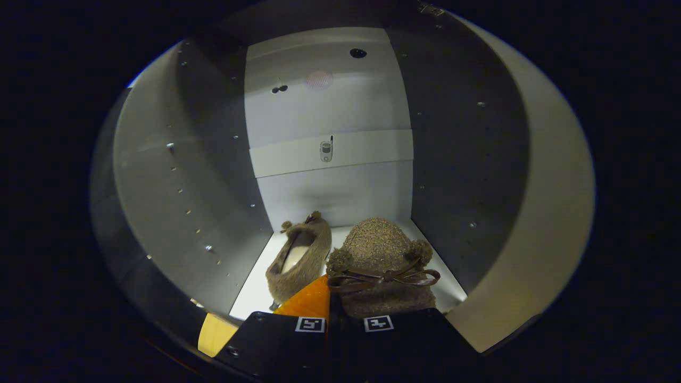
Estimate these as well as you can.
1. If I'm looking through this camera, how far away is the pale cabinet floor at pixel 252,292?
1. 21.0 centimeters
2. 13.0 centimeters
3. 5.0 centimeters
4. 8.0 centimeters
1.
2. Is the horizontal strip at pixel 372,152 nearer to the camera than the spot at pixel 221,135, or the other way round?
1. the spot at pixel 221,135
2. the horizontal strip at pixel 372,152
1.
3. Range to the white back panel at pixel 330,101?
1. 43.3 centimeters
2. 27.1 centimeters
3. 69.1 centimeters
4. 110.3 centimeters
2.
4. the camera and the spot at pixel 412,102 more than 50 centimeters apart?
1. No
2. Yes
1.
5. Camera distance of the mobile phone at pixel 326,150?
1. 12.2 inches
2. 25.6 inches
1.
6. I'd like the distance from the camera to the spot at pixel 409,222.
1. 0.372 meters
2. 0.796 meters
1.
